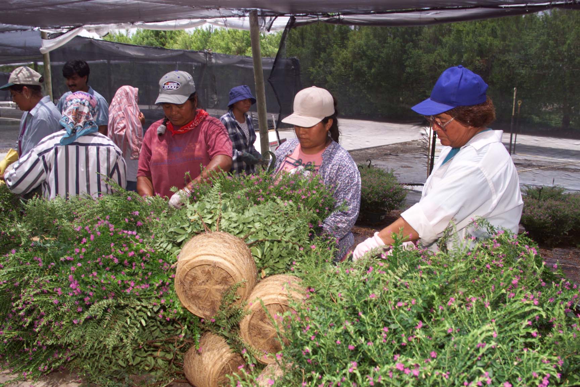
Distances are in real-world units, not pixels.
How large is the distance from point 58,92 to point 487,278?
10.4 metres

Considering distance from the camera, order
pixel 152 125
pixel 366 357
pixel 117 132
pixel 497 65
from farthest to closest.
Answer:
pixel 497 65 → pixel 117 132 → pixel 152 125 → pixel 366 357

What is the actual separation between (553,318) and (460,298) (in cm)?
28

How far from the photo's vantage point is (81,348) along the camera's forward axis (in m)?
2.14

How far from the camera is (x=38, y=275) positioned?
92.4 inches

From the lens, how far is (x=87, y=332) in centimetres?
206

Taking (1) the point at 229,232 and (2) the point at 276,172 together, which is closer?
(1) the point at 229,232

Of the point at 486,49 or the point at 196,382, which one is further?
the point at 486,49

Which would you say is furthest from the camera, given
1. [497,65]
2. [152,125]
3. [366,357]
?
[497,65]

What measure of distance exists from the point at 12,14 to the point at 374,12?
16.3ft

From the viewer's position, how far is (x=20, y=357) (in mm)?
2477

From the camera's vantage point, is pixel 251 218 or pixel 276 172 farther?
pixel 276 172

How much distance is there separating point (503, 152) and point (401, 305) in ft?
3.13

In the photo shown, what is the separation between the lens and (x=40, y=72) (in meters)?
14.5

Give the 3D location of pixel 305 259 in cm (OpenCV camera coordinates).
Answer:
(6, 26, 188)

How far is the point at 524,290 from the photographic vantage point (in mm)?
1533

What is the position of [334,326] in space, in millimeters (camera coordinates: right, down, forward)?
(132, 396, 1439)

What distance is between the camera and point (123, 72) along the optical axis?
10453mm

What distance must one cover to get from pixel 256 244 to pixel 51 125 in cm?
276

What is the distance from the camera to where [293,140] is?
3.18 m

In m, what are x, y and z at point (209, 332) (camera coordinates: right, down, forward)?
(-0.36, 0.63, 2.18)

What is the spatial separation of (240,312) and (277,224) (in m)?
0.45

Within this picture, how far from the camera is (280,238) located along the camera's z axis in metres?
2.12
